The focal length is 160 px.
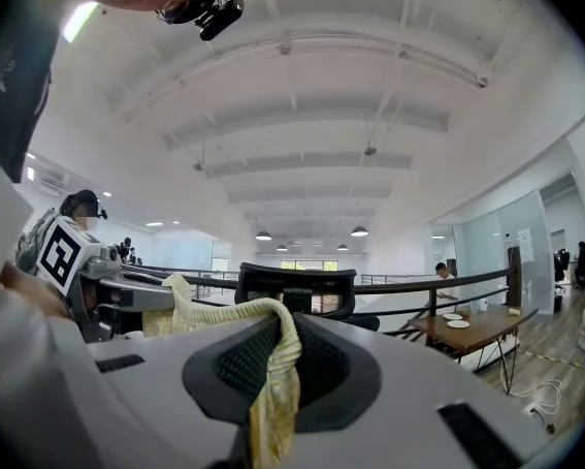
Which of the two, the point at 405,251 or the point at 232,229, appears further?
the point at 232,229

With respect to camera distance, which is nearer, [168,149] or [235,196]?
[168,149]

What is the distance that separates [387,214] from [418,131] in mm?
3174

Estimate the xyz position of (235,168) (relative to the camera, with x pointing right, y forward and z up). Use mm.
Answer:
(-1587, 4045, 1851)

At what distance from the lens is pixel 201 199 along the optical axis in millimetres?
4256

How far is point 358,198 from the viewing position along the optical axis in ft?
16.235

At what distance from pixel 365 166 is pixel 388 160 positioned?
2.079ft

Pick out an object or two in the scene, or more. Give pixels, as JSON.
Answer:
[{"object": "cloth", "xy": [271, 395]}, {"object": "chair", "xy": [294, 280]}]

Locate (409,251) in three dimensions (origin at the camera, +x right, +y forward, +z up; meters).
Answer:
(3.588, 4.144, -0.509)

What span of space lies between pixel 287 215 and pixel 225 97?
4.758 meters

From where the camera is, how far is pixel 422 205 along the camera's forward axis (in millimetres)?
3226

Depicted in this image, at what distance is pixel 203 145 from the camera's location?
8.915 feet

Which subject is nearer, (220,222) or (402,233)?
(402,233)

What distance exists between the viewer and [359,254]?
25.504 feet

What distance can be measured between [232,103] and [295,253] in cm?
671.6

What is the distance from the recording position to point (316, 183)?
4769 millimetres

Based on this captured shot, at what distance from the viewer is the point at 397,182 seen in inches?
165.58

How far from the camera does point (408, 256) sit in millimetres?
4208
